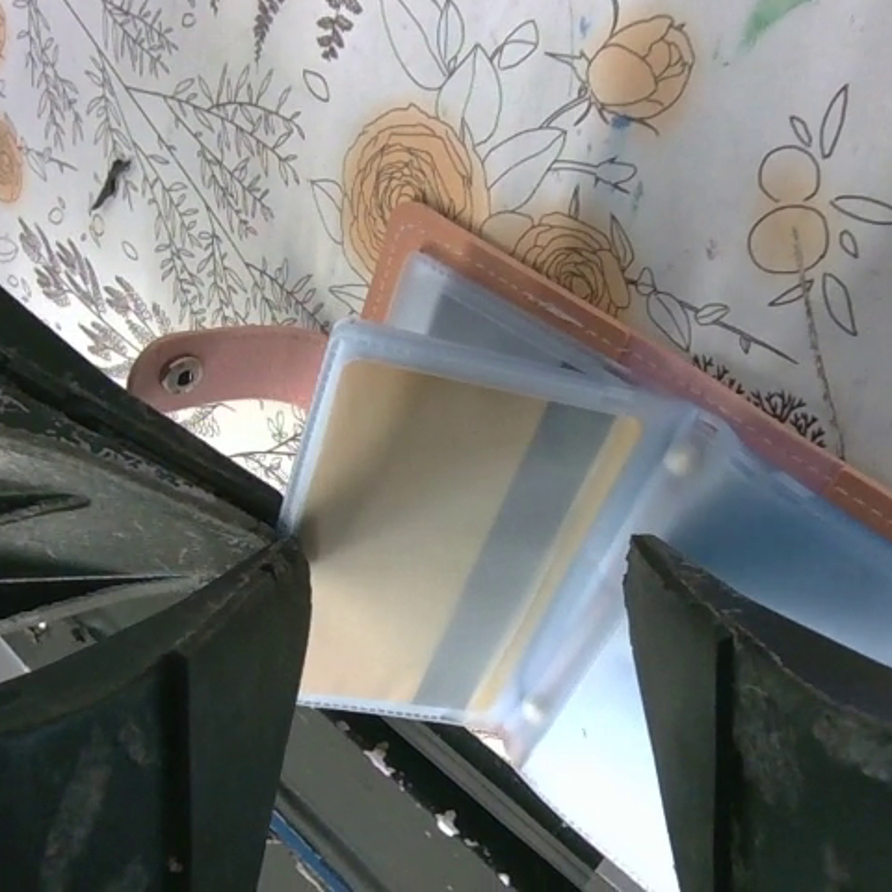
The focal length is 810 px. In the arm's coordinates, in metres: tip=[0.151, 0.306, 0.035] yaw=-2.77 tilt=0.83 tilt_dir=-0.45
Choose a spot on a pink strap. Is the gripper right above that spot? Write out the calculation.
Pink strap: at (209, 367)
Going straight down, the gripper lands at: (466, 554)
Offset right in the image ≈ -0.065 m
Offset up in the image ≈ 0.029 m
Image right, in the arm's axes = (cos(yaw), sin(yaw)) = (cos(-2.77), sin(-2.77)) = (-0.932, -0.363)
Image up, in the arm's axes = (-sin(yaw), cos(yaw)) = (0.363, -0.932)
Move = offset right × image right + offset up × image up = -0.065 × (-0.932, -0.363) + 0.029 × (0.363, -0.932) = (0.071, -0.003) m
Goal = tip + move = (0.151, 0.306) + (0.071, -0.003) = (0.222, 0.303) m
Length of the move = √(0.071² + (-0.003)²) = 0.071 m
Lined up (within 0.02 m)? 0.071 ≥ 0.02, so no
